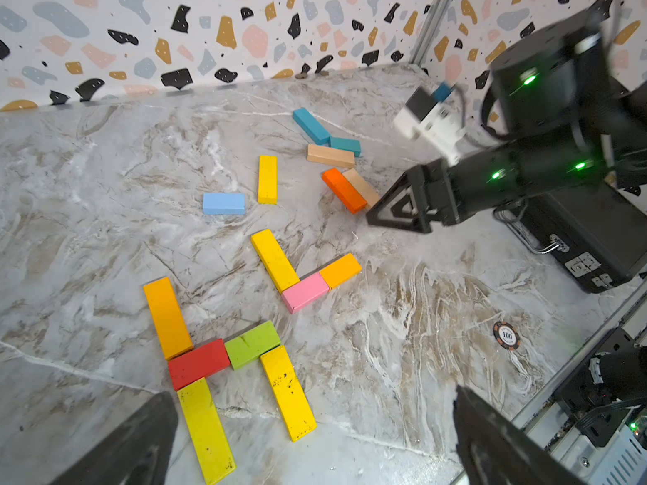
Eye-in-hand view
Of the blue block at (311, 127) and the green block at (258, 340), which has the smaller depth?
The green block.
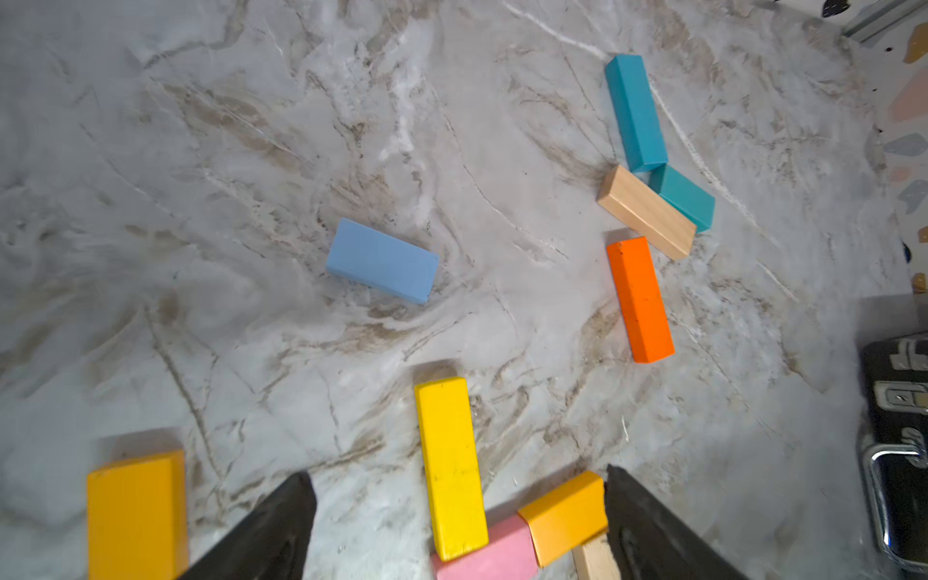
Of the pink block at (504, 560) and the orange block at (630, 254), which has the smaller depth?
The pink block.
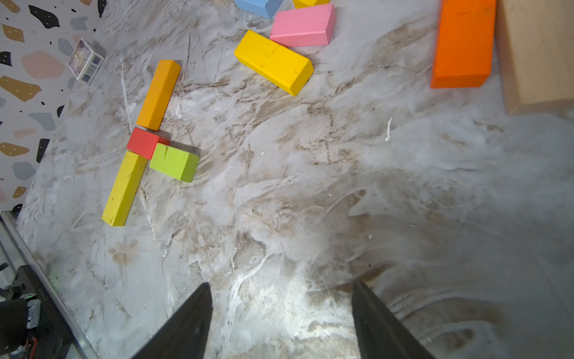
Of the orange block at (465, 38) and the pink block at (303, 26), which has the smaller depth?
The orange block.
